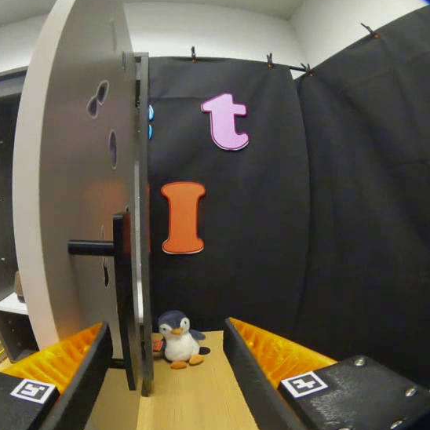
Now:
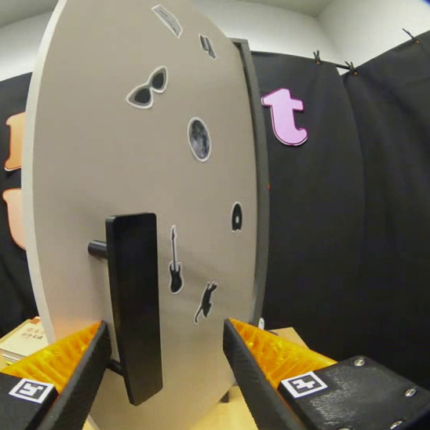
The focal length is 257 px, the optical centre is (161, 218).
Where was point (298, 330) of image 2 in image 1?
hidden
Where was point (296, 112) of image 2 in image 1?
[237, 117]
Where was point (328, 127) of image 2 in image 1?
[272, 131]
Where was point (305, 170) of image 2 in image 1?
[245, 175]
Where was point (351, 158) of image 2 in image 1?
[296, 161]
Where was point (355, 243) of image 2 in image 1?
[300, 248]
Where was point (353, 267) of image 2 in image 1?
[298, 272]
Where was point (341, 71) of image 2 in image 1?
[296, 74]
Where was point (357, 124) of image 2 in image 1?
[306, 127]
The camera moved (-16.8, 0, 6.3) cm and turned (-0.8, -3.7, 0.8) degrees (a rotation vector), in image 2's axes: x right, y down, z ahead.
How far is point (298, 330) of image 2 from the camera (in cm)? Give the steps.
Same point in image 1: hidden, so can't triangulate
Depth ≈ 86.6 cm
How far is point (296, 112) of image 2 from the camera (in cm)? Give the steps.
Same point in image 1: (237, 117)
Lens distortion: too large to triangulate
Depth ≈ 81.3 cm
